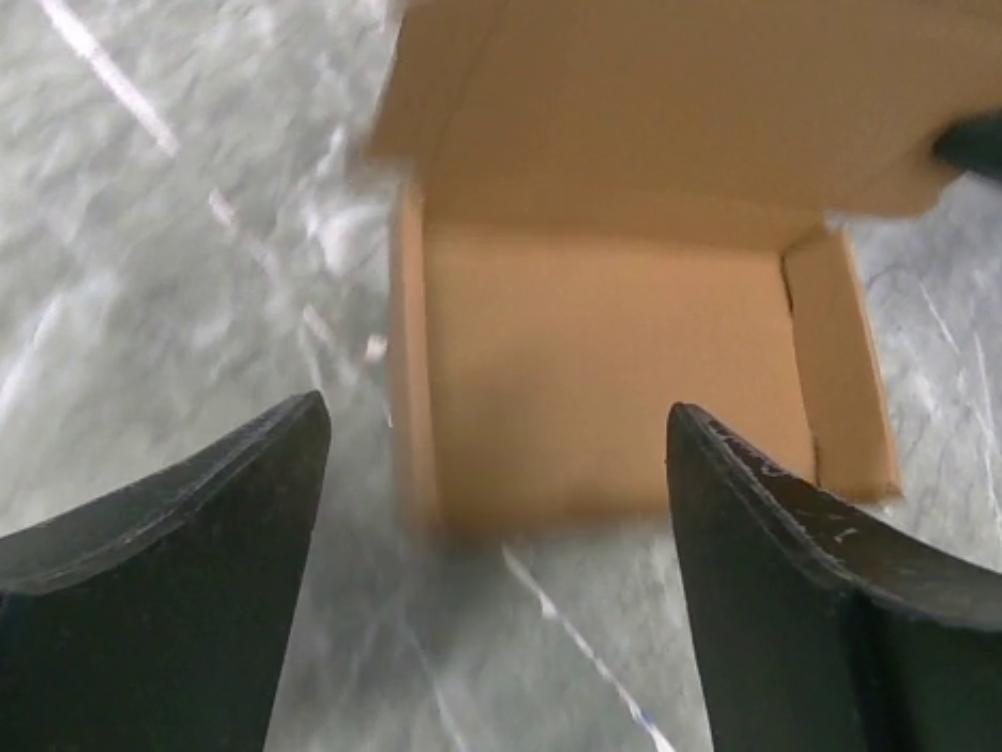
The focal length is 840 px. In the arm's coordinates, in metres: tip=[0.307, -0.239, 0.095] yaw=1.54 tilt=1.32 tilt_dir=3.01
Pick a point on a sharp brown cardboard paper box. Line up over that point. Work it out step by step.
Sharp brown cardboard paper box: pixel (727, 50)
Spot straight below the gripper: (391, 506)
Gap right in the picture ≈ 0.042 m
Gap up in the picture ≈ 0.081 m
Picture right, in the arm's axes = (cos(yaw), sin(yaw)) = (cos(1.54), sin(1.54)) = (0.031, 1.000)
Picture up, in the arm's axes = (-sin(yaw), cos(yaw)) = (-1.000, 0.031)
Move = gap right × picture right + gap up × picture up = 0.042 × (0.031, 1.000) + 0.081 × (-1.000, 0.031) = (-0.080, 0.045) m
Goal = tip + move = (0.307, -0.239) + (-0.080, 0.045) = (0.227, -0.194) m
Length of the move = √((-0.080)² + 0.045²) = 0.092 m
Lined up before moving (within 0.02 m)? 0.092 ≥ 0.02, so no
